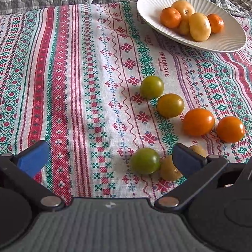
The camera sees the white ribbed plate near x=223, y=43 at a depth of 297 mm.
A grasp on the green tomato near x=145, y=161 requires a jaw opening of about 30 mm.
